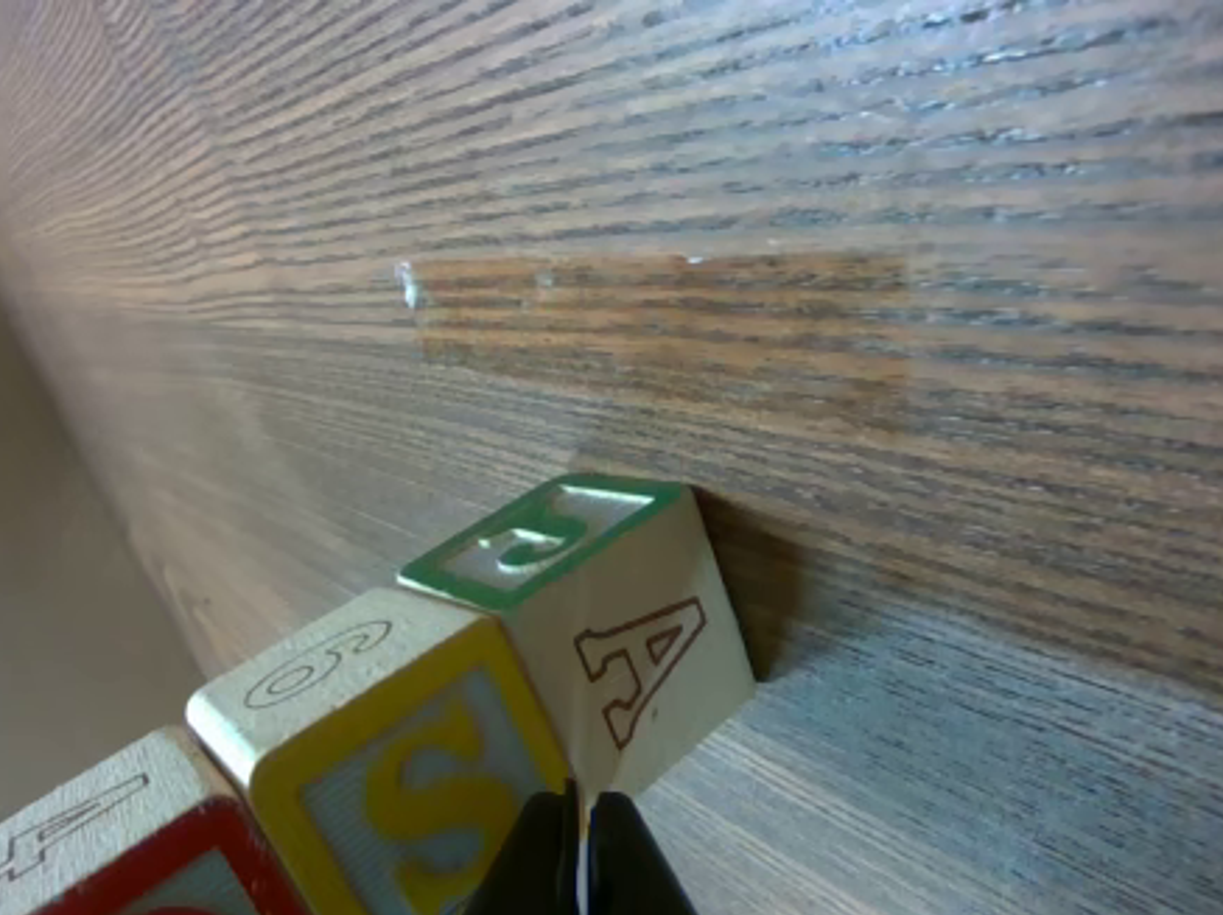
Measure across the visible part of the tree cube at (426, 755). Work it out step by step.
Actual span ≈ 2.8 cm
Edge pixels: (280, 851), (529, 689)
Span in pixels = √((529 - 280)² + (851 - 689)²) = 297 px
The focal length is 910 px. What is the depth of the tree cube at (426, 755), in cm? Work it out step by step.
Depth = focal length × actual span / span in pixels = 910 × 2.8 / 297 = 8.6 cm
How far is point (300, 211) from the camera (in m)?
0.164
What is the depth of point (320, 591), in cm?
29.8
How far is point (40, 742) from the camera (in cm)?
69.2
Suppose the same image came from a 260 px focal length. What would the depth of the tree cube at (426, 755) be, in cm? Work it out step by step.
Depth = focal length × actual span / span in pixels = 260 × 2.8 / 297 = 2.5 cm
